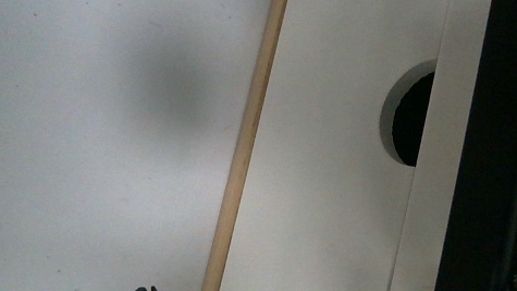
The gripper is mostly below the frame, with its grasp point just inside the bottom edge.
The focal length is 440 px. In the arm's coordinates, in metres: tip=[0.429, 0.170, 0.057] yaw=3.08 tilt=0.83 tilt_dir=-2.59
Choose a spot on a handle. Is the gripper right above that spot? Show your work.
Handle: at (494, 198)
Going straight down, the gripper lands at: (90, 216)
Error right in the picture: about 0.025 m
Error up in the picture: about 0.022 m
Picture right, in the arm's axes = (cos(yaw), sin(yaw)) = (cos(3.08), sin(3.08)) = (-0.998, 0.062)
Picture up, in the arm's axes = (-sin(yaw), cos(yaw)) = (-0.062, -0.998)
Move = error right * picture right + error up * picture up = 0.025 * (-0.998, 0.062) + 0.022 * (-0.062, -0.998) = (-0.026, -0.020) m
New position = tip + move = (0.429, 0.170) + (-0.026, -0.020) = (0.403, 0.150) m
Length of the move = sqrt((-0.026)^2 + (-0.020)^2) = 0.033 m
Lined up (within 0.02 m)? 0.033 >= 0.02, so no
